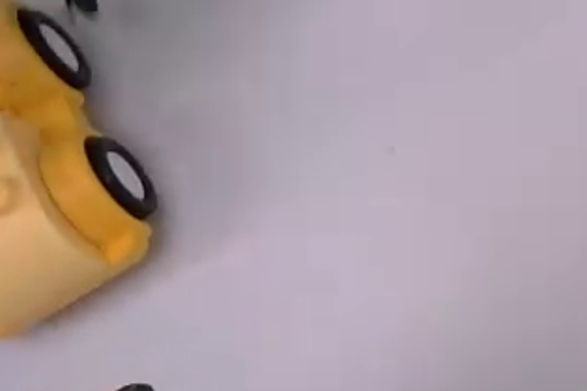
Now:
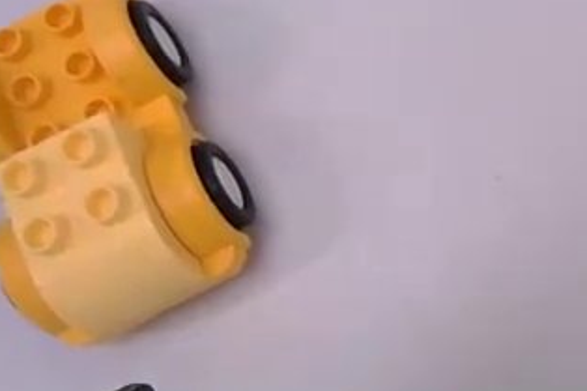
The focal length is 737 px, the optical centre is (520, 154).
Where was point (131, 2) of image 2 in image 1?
[22, 13]
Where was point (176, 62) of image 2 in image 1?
[72, 66]
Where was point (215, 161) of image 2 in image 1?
[112, 155]
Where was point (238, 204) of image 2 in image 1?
[137, 195]
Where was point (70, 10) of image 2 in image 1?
out of view
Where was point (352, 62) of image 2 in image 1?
[246, 57]
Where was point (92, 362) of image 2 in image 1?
[4, 361]
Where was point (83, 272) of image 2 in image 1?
out of view
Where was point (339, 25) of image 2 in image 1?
[232, 23]
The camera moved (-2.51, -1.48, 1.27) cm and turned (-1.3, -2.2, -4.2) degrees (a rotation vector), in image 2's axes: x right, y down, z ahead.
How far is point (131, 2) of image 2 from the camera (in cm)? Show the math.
Match in image 1: (22, 13)
Lens distortion: too large to triangulate
Depth by eye ≈ 20.5 cm
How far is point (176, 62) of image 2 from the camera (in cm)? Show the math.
Match in image 1: (72, 66)
Lens distortion: too large to triangulate
Depth by eye ≈ 21.8 cm
